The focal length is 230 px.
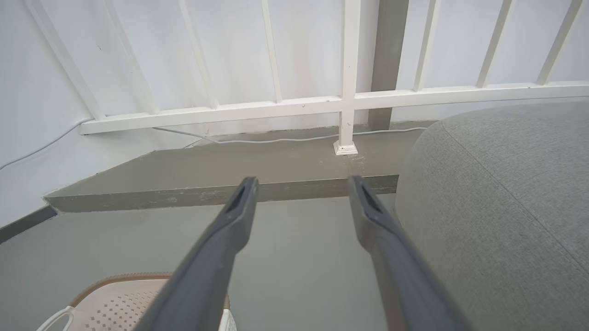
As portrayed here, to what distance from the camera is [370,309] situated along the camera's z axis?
43.3 cm

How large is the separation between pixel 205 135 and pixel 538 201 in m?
0.984

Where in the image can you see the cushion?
(501, 202)

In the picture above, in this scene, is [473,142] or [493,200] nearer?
[493,200]

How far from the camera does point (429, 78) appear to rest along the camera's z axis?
0.811 metres

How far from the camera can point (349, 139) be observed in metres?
0.729

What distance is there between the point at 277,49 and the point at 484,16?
681mm

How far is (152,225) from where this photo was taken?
0.671m

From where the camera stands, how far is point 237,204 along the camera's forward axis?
90mm

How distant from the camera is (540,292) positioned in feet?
0.608

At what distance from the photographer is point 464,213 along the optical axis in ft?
0.908

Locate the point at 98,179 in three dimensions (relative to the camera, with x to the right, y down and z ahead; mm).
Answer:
(-678, 51, 765)

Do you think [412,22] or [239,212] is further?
[412,22]

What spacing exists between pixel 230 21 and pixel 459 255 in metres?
0.874

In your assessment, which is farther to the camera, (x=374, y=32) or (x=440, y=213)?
(x=374, y=32)

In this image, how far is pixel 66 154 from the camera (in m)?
0.712

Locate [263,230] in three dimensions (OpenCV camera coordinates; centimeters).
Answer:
(-8.1, 17.7, 61.4)

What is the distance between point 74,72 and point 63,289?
0.589 metres
